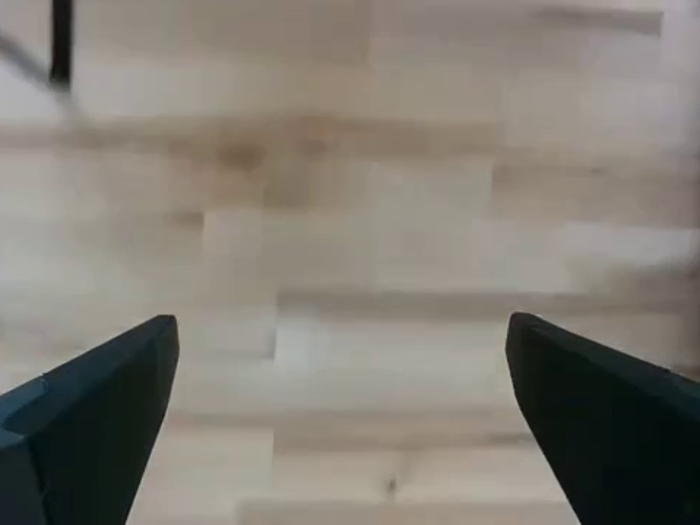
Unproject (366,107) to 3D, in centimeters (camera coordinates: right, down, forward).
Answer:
(0.9, -9.3, 28.6)

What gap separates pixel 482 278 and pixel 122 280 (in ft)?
0.715

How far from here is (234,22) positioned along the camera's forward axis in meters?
0.273

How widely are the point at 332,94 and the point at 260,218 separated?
0.280 ft

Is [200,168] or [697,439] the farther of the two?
[200,168]

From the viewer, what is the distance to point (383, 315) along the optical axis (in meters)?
0.294

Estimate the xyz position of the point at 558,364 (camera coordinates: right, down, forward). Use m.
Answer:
(0.042, 0.020, 0.099)

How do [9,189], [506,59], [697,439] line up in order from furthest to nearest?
[506,59], [9,189], [697,439]

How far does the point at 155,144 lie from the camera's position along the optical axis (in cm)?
27.0

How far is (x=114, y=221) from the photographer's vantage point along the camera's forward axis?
0.883 ft

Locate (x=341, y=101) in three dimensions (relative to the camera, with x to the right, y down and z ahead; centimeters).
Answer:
(-0.6, -9.6, 28.4)

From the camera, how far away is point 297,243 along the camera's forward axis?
11.20 inches

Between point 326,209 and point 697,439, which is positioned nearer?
point 697,439

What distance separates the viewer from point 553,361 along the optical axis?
0.331 ft

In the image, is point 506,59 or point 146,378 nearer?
point 146,378

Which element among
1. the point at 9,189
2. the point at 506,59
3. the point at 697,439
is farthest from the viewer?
the point at 506,59

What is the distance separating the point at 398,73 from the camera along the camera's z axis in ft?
0.944

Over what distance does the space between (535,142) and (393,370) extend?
0.164 metres

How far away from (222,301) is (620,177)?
257mm

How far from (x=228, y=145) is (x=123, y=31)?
0.090 m

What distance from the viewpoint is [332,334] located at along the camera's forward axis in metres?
0.290

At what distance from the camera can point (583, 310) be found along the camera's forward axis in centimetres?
31.1

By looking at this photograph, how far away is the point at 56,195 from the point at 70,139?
0.034 metres
